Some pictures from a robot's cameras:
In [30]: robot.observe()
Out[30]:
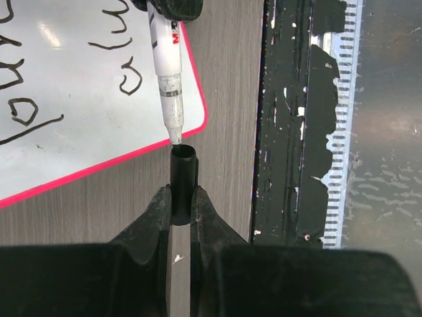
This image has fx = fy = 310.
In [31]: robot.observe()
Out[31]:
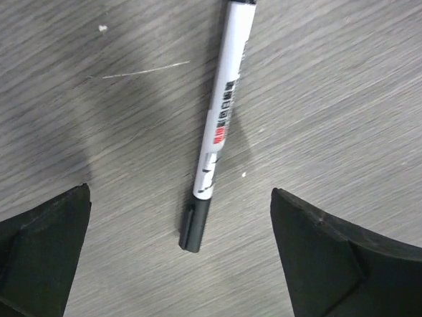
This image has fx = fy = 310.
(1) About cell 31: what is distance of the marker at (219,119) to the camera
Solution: 14.2cm
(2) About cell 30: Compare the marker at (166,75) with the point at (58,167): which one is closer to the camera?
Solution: the marker at (166,75)
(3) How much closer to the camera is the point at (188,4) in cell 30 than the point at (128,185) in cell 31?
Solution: 6.2cm
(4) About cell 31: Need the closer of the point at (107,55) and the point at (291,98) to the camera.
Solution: the point at (107,55)
